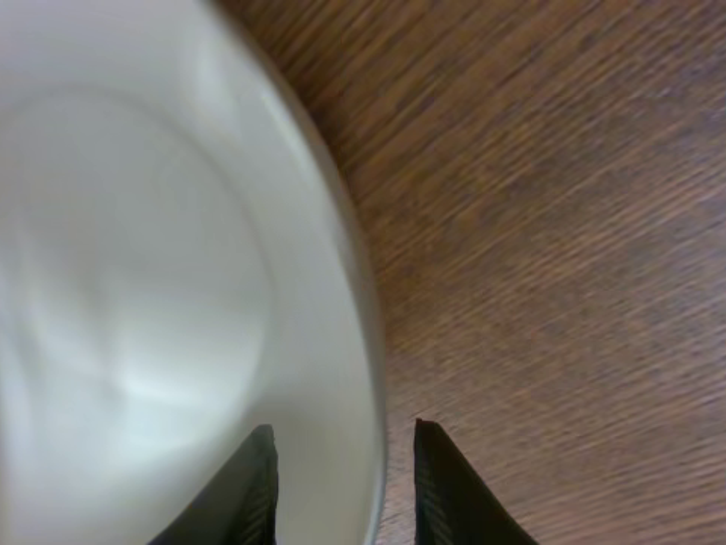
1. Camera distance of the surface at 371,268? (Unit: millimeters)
Roughly 122 millimeters
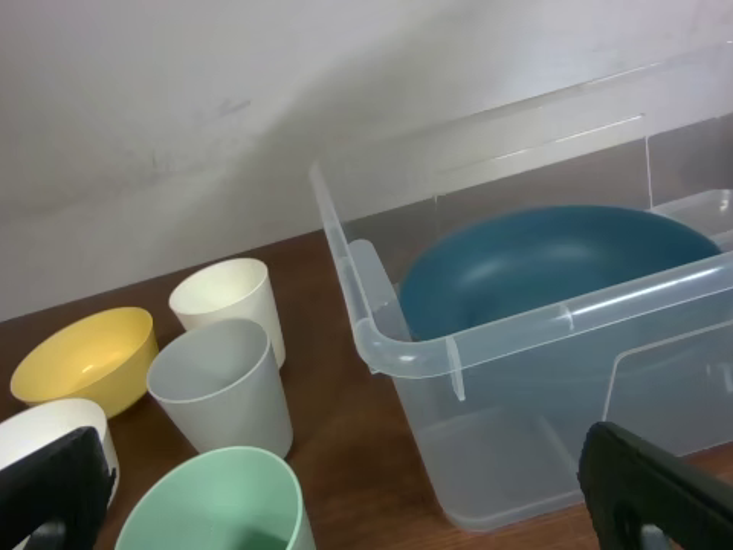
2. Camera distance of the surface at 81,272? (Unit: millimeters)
Roughly 608 millimeters
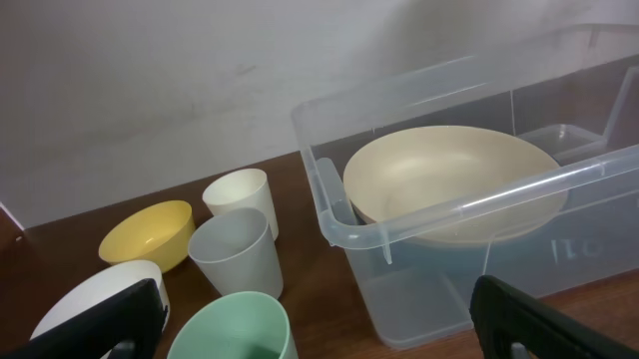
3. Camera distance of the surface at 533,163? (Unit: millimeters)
Roughly 322 millimeters
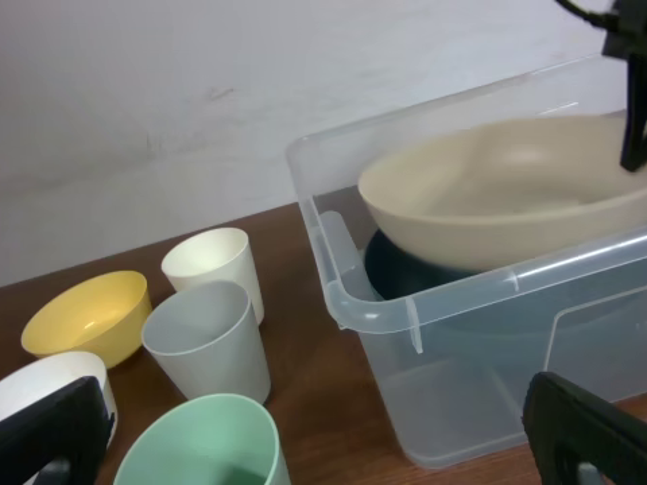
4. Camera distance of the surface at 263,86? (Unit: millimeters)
Roughly 556 millimeters
